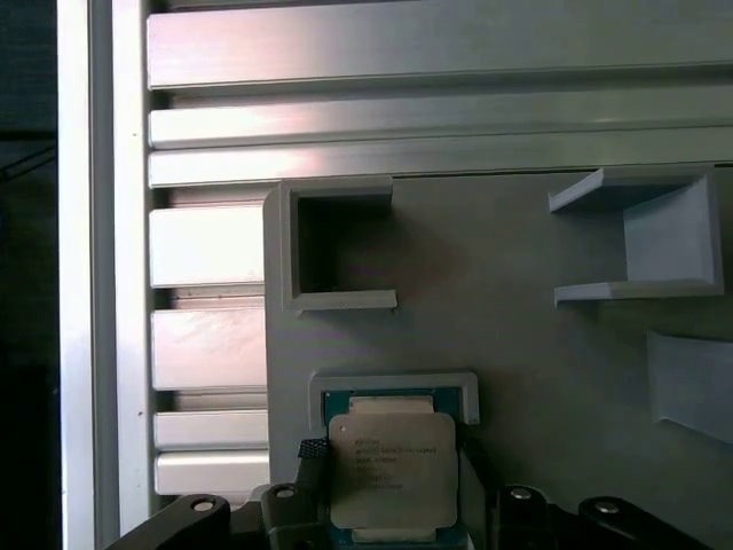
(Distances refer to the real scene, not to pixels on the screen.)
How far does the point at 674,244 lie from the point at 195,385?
0.577ft

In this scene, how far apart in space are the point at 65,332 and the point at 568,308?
19.5 centimetres

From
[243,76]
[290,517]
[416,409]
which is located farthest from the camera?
[243,76]

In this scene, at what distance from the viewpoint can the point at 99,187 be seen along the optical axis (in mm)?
183

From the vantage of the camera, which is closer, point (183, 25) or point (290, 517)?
point (290, 517)

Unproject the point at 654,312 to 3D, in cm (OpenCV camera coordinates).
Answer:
(10.8, 1.2, 16.8)

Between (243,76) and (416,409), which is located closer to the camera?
(416,409)

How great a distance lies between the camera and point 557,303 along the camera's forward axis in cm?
16.8

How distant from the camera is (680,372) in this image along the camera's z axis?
0.153 meters

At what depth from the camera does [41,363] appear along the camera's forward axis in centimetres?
102.5

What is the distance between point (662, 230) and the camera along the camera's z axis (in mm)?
147

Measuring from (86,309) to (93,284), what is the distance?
10mm

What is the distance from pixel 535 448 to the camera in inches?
6.55

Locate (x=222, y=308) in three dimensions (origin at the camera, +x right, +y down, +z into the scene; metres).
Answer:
(-0.055, 0.011, 0.178)

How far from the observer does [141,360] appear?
17.8cm

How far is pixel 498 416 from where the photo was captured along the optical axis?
0.548 feet

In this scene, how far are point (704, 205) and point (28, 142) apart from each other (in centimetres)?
120.0

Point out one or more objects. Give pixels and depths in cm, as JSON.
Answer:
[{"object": "cpu", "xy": [393, 465], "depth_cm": 14.9}]
